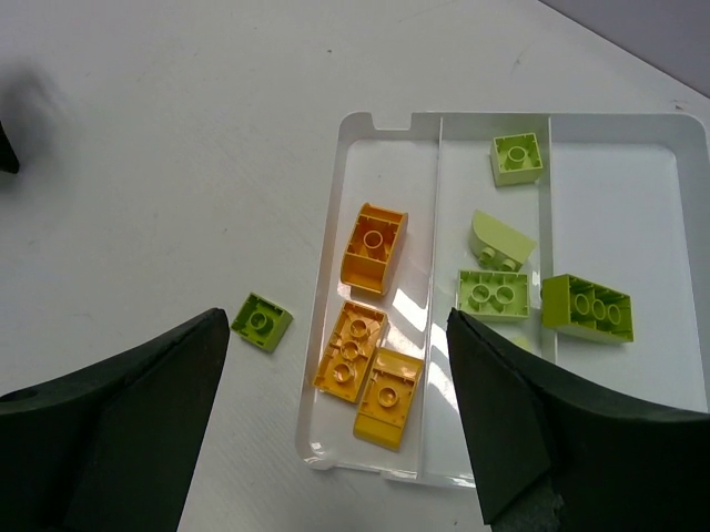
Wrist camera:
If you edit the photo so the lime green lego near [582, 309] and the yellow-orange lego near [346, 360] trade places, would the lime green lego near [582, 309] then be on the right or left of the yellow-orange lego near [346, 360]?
Left
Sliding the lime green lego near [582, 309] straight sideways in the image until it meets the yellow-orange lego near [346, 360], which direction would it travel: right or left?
Left
